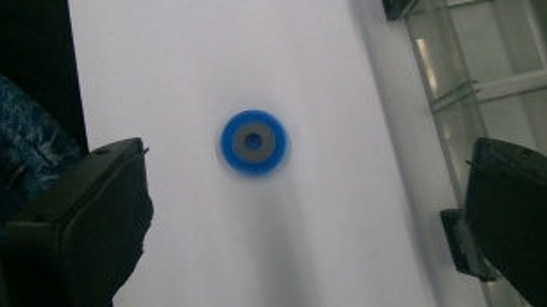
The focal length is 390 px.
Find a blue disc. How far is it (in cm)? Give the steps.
Pixel: (254, 140)
Edges: (220, 142), (285, 142)
Size in the image = 285 - 220 = 65 px
Actual size ≈ 2.9 cm
Distance = focal length * actual size / size in the image = 390 * 2.9 / 65 = 17.4 cm
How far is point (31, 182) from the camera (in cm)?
21.8
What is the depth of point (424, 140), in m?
0.181
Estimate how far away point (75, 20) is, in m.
0.188
